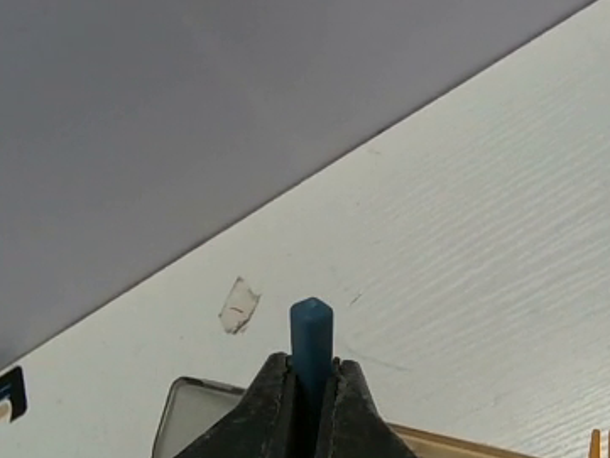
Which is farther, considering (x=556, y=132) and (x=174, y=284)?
(x=174, y=284)

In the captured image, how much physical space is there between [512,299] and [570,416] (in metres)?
0.058

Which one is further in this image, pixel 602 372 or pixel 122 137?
pixel 122 137

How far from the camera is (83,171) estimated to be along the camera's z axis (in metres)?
0.331

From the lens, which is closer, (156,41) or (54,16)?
(54,16)

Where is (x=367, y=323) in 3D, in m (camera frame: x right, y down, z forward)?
(0.031, 0.047, 0.323)

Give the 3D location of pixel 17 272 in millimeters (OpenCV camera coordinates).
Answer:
(-156, 25, 367)

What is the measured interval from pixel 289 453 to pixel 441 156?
27.3cm

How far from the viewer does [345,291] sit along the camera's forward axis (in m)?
0.336

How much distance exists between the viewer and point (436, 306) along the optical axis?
31.0 centimetres

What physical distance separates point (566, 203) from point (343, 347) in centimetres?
12.5

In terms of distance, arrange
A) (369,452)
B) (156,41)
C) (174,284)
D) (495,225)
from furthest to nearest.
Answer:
(174,284), (495,225), (156,41), (369,452)

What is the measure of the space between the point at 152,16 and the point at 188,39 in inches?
0.72

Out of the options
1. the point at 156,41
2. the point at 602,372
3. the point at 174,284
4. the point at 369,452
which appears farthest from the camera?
the point at 174,284

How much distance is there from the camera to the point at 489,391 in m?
0.281

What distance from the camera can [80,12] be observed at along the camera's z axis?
0.272 metres

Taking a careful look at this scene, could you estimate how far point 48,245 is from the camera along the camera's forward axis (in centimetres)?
35.9

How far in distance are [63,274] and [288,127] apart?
151 mm

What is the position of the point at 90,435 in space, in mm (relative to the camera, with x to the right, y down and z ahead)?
(-121, 117, 371)

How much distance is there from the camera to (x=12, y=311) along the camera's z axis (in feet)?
1.275

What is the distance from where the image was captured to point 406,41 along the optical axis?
330 millimetres

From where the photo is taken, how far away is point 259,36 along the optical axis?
0.999 feet

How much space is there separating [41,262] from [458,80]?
0.805ft
